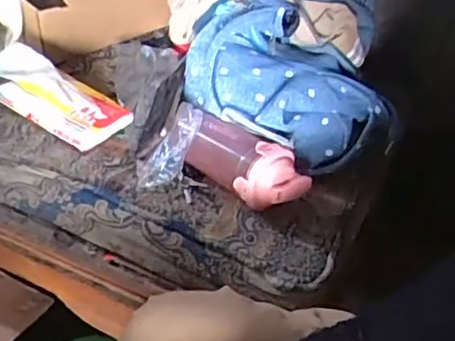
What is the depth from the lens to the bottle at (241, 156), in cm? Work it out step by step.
Edge pixels: (190, 142), (304, 194)
True size across the line of sight ~ 16.3 cm
Size in the image = sqrt((304 - 190)**2 + (194 - 142)**2) = 125 px
Focal length ~ 570 px
Distance = focal length * true size / size in the image = 570 * 16.3 / 125 = 74.3 cm
